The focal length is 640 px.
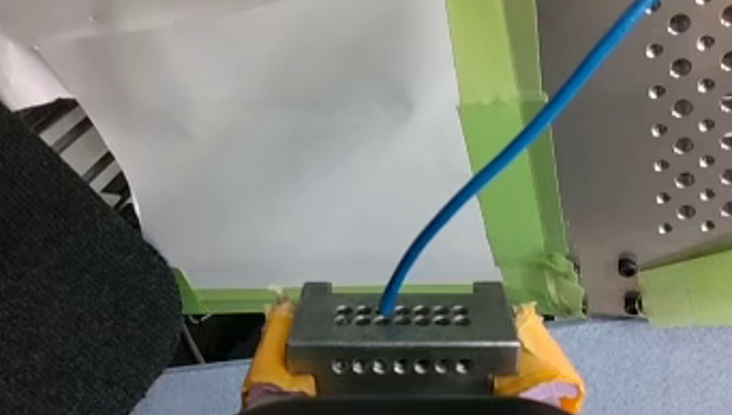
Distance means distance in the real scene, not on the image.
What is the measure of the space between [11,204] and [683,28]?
1.285ft

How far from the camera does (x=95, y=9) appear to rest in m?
0.380

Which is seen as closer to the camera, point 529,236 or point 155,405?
point 529,236

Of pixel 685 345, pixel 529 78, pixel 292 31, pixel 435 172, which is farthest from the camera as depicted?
pixel 685 345

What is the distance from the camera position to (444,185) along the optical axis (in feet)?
1.176

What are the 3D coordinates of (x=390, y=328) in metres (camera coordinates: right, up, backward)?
(0.004, -0.022, -0.116)

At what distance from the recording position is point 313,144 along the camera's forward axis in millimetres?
374

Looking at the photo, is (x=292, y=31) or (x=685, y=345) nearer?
(x=292, y=31)

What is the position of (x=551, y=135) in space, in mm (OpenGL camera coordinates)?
(92, 36, -320)

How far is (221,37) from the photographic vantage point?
35.5cm

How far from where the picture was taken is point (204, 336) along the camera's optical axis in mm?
848

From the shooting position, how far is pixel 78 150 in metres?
0.472

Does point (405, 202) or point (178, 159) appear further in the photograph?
point (178, 159)

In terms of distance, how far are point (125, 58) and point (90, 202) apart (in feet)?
0.376

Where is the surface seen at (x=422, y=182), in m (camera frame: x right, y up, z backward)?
(0.032, 0.014, -0.362)

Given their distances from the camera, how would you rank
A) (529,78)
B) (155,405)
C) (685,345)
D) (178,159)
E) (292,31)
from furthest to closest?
(155,405) > (178,159) > (685,345) > (292,31) > (529,78)

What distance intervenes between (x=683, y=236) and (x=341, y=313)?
27.4 cm

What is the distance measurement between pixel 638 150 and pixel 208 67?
9.25 inches

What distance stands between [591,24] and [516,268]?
0.508ft

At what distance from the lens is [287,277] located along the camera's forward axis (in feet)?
1.504

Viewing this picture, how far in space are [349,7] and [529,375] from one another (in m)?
0.237

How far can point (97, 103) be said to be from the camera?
1.426 ft

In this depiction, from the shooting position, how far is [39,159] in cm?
44.0
